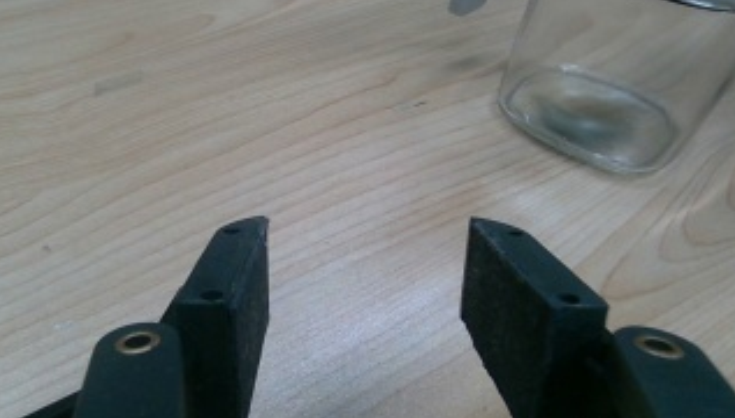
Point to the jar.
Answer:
(627, 61)

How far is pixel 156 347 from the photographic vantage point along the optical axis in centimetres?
6.5

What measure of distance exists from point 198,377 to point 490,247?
57 mm

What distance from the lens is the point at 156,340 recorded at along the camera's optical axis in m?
0.066

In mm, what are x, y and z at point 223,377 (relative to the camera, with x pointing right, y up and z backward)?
(-22, -26, -75)

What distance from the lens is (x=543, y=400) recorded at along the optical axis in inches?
3.07

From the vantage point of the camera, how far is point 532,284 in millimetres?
82

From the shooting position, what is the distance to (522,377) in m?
0.083

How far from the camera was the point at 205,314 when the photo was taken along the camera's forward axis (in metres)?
0.072

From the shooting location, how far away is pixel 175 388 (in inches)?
2.27

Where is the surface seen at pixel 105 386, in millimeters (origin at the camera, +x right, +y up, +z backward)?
(-32, -21, -57)

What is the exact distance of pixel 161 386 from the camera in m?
0.058
